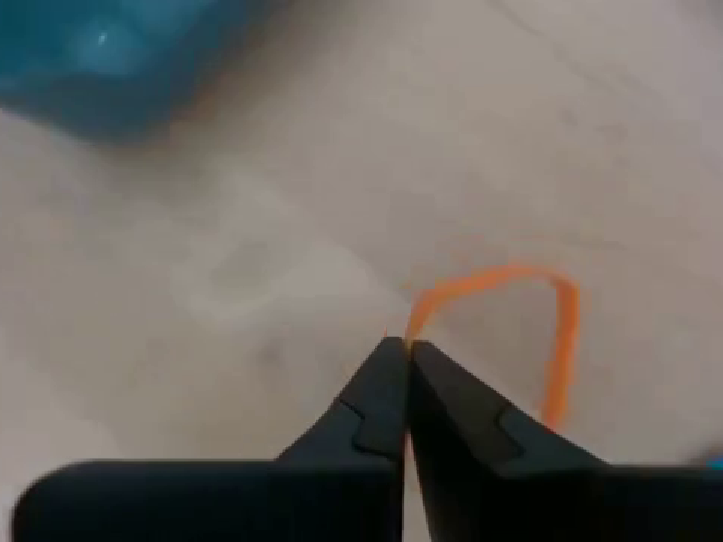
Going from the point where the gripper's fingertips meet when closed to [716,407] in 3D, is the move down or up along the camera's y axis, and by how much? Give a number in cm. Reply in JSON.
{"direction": "down", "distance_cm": 2.1}

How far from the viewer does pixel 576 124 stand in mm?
156

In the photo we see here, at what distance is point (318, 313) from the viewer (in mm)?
153

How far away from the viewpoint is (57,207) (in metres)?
0.161

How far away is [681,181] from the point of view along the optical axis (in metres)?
0.152

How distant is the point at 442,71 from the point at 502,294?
75 millimetres

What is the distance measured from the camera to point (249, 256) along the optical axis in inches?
6.15

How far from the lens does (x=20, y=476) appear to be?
0.152 meters

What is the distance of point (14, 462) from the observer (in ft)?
0.500

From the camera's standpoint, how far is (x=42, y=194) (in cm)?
16.2

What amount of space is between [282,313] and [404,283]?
0.039 m

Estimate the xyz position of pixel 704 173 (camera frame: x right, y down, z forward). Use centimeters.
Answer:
(10.8, -3.1, 15.2)

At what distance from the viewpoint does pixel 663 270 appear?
149 millimetres

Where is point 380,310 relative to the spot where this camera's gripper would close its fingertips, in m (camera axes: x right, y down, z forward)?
(-0.005, -0.007, 0.043)

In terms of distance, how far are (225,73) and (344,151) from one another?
4.9cm

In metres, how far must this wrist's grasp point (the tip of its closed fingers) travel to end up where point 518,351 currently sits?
0.054

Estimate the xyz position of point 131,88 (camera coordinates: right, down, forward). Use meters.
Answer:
(-0.068, -0.054, 0.146)

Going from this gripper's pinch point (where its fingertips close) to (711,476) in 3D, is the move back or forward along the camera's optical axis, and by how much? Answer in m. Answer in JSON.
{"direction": "back", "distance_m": 0.074}

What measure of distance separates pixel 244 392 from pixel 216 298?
0.100 feet

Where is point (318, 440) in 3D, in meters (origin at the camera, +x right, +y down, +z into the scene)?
(-0.005, 0.021, 0.062)

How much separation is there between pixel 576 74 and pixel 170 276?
0.146m

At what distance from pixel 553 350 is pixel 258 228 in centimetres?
9.9
